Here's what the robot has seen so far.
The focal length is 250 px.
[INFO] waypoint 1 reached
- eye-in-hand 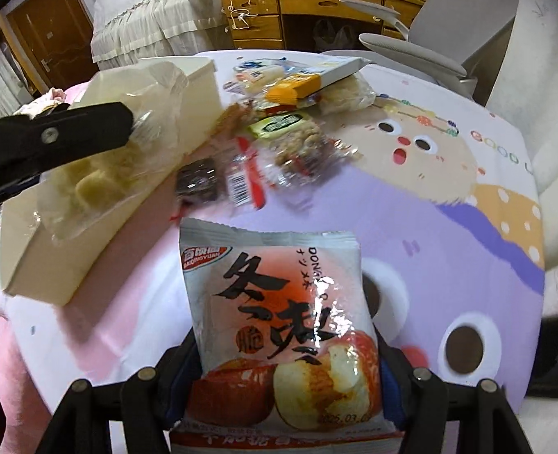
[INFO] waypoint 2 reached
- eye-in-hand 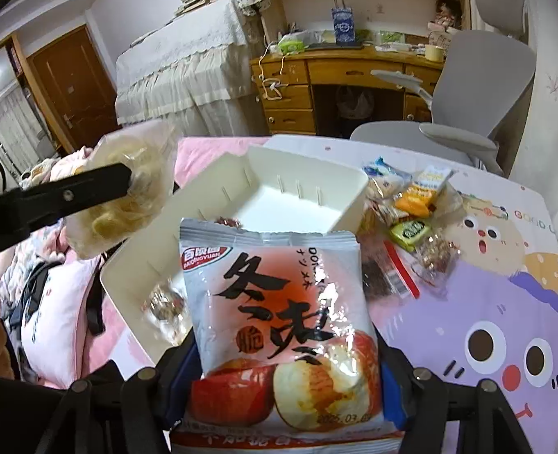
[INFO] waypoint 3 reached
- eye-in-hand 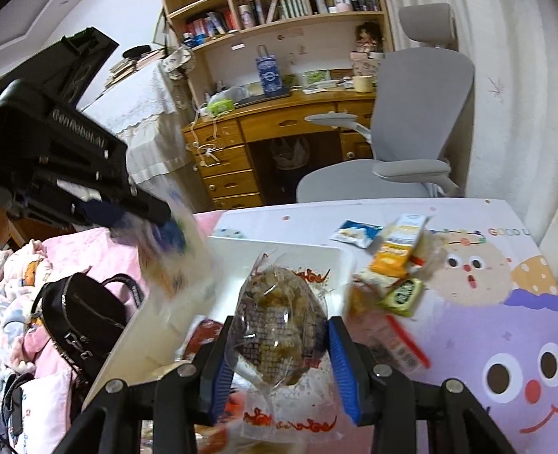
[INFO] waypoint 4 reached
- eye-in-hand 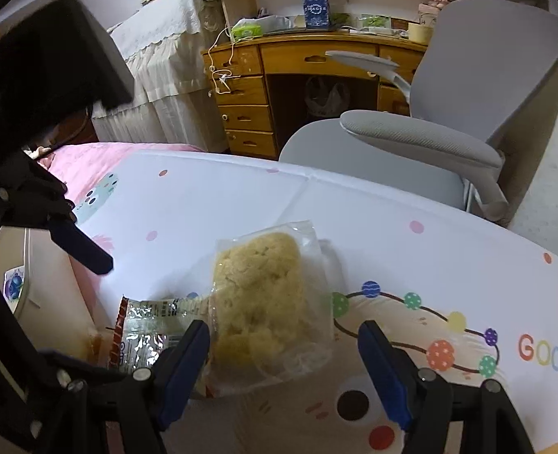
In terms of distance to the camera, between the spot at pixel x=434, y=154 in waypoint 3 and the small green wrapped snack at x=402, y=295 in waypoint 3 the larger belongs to the spot at pixel x=434, y=154 in waypoint 3.
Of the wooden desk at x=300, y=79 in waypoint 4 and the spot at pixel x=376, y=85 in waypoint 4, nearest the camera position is the spot at pixel x=376, y=85 in waypoint 4.
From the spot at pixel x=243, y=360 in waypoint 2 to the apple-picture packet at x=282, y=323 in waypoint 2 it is 0.8 in.
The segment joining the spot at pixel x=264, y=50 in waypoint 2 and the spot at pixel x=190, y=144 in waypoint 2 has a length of 36.1 in.
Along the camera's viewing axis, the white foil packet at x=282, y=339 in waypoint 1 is 3.2 in out.
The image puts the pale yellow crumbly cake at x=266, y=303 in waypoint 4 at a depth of 5.0 in.
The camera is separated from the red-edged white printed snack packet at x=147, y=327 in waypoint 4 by 5.5 in.
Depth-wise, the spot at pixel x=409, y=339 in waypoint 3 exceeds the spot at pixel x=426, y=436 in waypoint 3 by 3.8 in.
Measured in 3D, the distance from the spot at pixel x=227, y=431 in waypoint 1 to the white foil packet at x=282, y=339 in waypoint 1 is 1.6 in.
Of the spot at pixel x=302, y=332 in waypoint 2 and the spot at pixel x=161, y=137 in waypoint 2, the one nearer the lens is the spot at pixel x=302, y=332 in waypoint 2.
